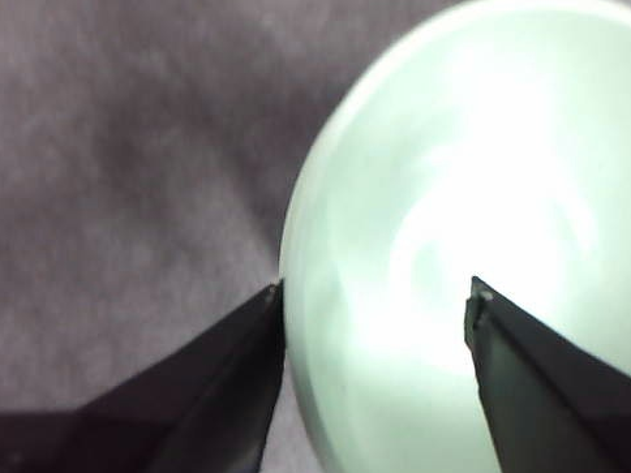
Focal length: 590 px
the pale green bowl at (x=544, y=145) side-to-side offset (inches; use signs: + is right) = 2.2
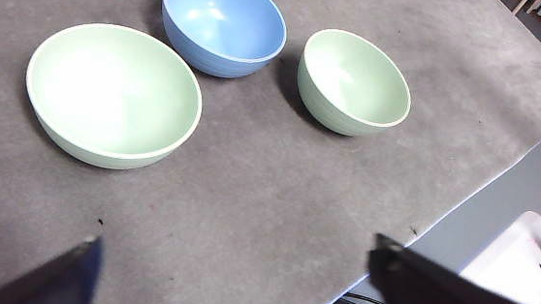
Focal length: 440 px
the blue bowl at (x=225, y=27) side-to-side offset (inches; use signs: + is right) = -0.6
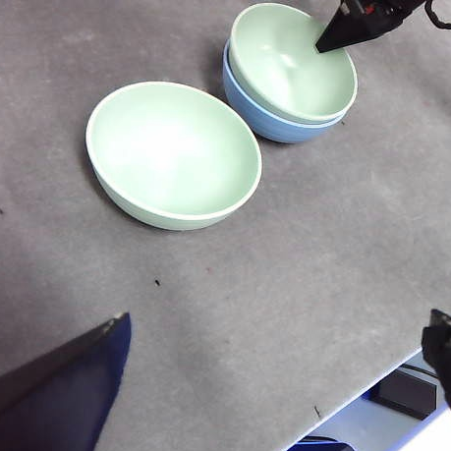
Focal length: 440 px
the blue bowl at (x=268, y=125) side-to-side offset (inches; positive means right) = -0.4
